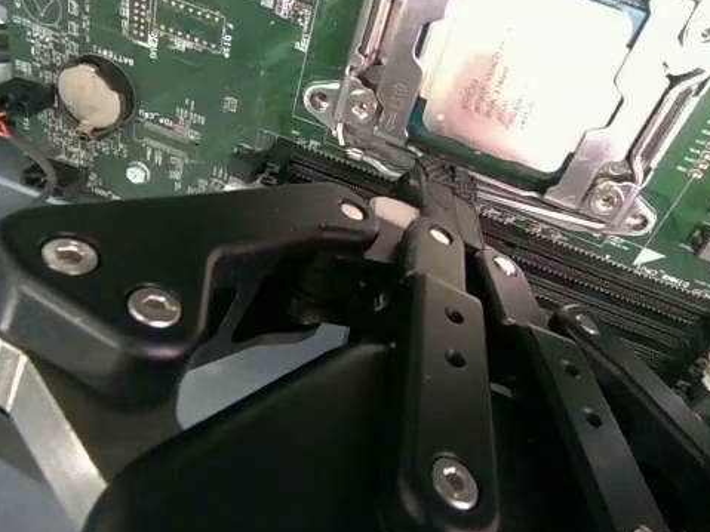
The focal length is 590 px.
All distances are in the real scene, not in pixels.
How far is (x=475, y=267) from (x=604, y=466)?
0.06 m

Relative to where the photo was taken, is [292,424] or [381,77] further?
[381,77]

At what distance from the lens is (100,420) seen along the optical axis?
68 mm

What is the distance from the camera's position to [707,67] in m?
0.13

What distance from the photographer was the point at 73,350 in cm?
6.8

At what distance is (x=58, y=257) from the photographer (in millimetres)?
71

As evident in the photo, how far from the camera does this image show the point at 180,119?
178 millimetres

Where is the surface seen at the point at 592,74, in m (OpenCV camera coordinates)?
(0.056, -0.045, 0.132)

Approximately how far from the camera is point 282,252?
0.10m

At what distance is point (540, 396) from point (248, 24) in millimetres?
121

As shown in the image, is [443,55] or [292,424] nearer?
[292,424]

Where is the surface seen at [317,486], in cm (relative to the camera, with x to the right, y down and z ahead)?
(-0.4, 2.4, 6.5)

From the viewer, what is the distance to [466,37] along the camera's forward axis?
13.4cm

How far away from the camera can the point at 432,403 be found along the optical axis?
0.237 feet

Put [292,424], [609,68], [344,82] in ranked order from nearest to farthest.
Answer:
1. [292,424]
2. [609,68]
3. [344,82]

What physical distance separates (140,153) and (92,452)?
142 mm

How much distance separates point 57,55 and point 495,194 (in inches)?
5.34

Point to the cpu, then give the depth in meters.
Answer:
(531, 60), 0.133 meters
